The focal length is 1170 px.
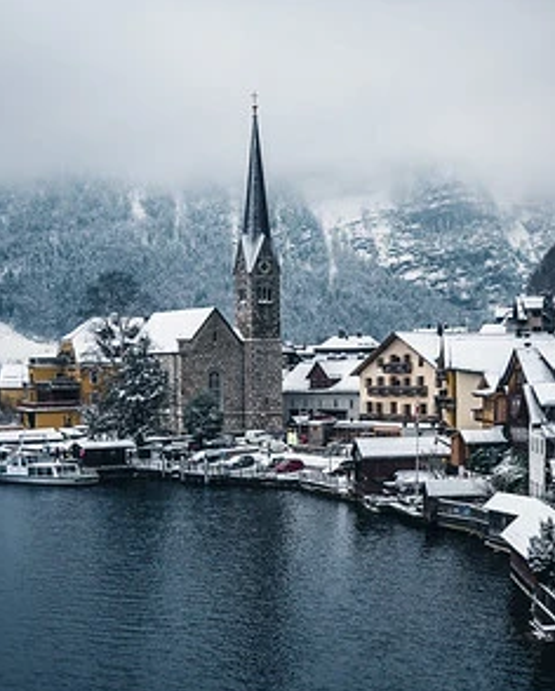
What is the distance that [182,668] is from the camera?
28329 millimetres

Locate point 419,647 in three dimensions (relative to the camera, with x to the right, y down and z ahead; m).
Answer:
(3.62, 7.71, 29.04)

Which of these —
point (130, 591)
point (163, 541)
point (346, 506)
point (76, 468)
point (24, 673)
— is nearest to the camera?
point (24, 673)

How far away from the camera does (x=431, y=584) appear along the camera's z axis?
37437 millimetres

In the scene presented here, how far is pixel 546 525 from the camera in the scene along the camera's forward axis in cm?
3313

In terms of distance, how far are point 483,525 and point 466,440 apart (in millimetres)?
9881

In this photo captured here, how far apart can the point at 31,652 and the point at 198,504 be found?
30788 millimetres

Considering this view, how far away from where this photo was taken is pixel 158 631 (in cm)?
3223

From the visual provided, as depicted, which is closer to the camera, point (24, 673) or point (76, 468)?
point (24, 673)

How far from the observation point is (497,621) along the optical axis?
31.6 m

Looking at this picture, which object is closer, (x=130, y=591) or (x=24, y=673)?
(x=24, y=673)

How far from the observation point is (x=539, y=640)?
28.8 meters

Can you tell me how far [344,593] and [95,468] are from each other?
41255 mm

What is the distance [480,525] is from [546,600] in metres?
16.1

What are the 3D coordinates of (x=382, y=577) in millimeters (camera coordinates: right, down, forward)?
(3554, 7895, 39126)

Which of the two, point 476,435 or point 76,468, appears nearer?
point 476,435

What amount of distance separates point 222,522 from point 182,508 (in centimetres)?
590

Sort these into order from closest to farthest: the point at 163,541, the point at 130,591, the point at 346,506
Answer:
1. the point at 130,591
2. the point at 163,541
3. the point at 346,506

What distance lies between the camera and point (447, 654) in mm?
28175

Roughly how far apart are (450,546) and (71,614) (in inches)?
639

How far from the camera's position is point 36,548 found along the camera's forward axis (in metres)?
47.7

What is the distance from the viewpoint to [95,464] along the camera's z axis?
76562 millimetres

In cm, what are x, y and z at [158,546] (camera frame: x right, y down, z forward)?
(-481, 815, 4713)
